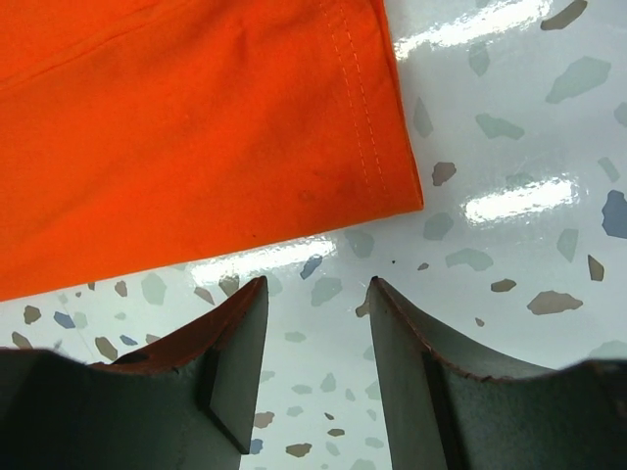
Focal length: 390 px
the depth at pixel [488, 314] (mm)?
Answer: Approx. 176 mm
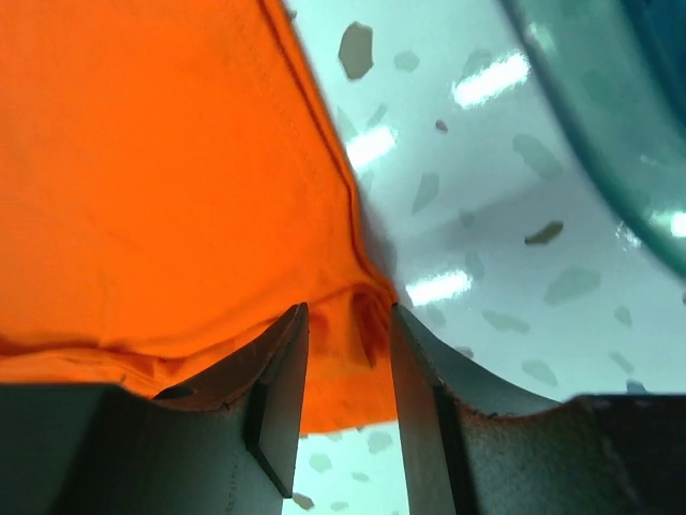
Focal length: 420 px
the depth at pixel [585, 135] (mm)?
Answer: Approx. 134 mm
